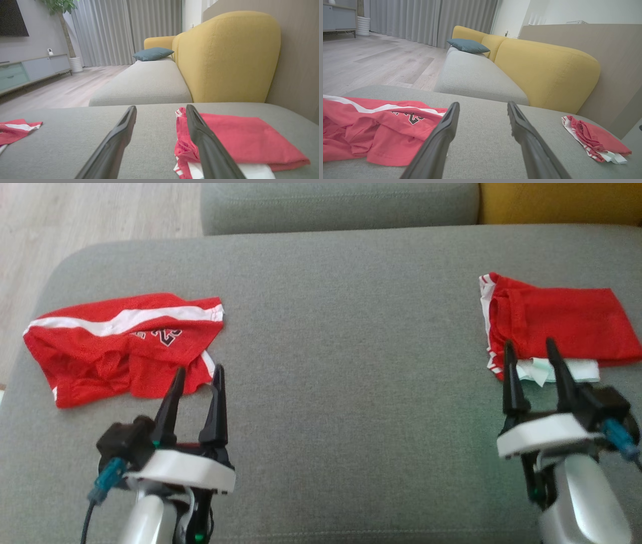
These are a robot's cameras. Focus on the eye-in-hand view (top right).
Compute the depth of the blue pillow at (x=467, y=46) in camera coordinates. Roughly is fine.
Roughly 1.6 m
Need depth of point (x=405, y=41) from the camera. Roughly is fine.
Roughly 3.0 m
Can you tell how far point (x=402, y=148) is from the camera? Roughly is fine.
Roughly 0.2 m
Give me the depth of point (x=530, y=116). Roughly is fine.
Roughly 0.4 m
how far away is point (x=555, y=24) from the camera in this shot
Roughly is fine.
Roughly 1.1 m
Tell me if point (x=405, y=32) is farther away than point (x=458, y=144). (yes/no)
Yes
